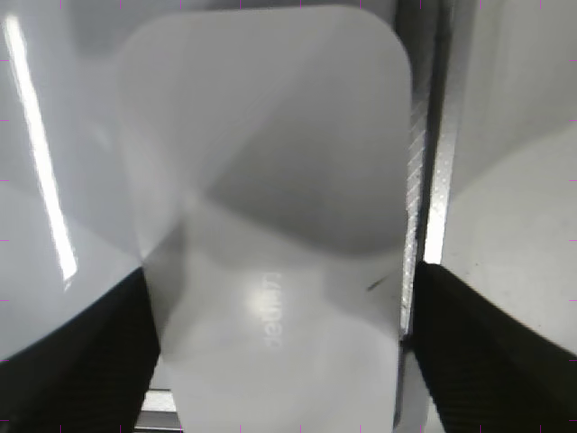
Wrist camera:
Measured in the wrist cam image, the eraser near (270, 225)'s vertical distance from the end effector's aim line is 25 mm up.
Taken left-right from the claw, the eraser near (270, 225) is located 4 mm left.
